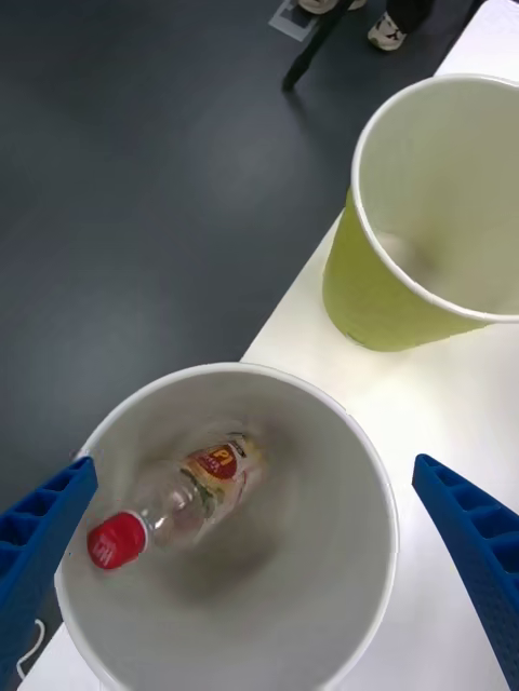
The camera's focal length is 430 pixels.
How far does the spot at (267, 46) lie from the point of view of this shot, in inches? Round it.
61 inches.

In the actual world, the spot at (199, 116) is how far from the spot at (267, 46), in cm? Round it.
They're about 39 centimetres apart.

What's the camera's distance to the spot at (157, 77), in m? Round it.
Looks like 1.51 metres.

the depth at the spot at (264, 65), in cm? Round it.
The spot at (264, 65) sits about 154 centimetres away.

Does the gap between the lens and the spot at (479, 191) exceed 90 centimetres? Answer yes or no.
No.

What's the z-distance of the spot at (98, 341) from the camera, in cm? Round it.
That's 128 centimetres.

